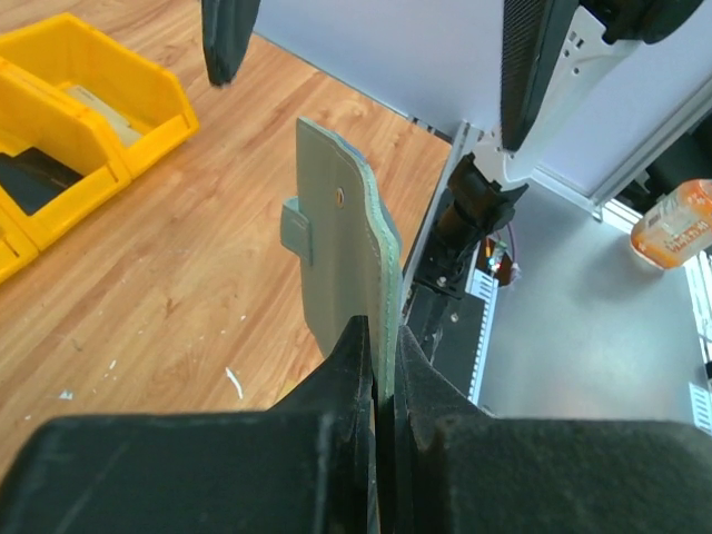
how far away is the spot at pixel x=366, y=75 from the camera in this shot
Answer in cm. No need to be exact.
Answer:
88
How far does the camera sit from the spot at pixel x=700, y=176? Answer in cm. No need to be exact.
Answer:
209
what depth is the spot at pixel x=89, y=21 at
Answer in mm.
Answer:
686
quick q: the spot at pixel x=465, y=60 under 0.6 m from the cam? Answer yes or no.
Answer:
No.
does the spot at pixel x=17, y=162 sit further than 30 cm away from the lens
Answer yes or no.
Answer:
Yes.
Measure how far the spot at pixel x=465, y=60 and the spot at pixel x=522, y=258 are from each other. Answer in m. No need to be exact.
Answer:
0.35
